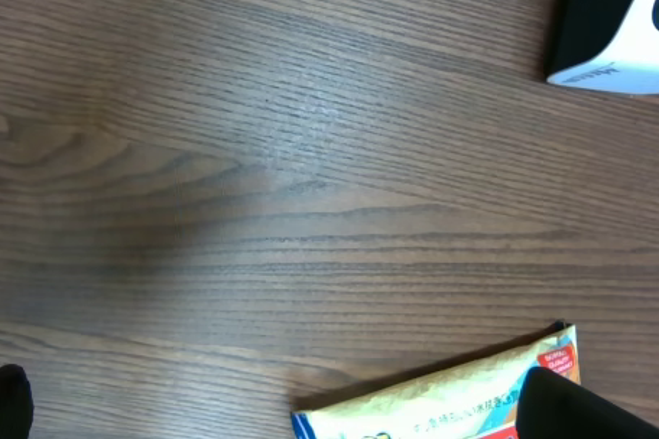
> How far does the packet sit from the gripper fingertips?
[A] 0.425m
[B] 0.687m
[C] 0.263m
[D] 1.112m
C
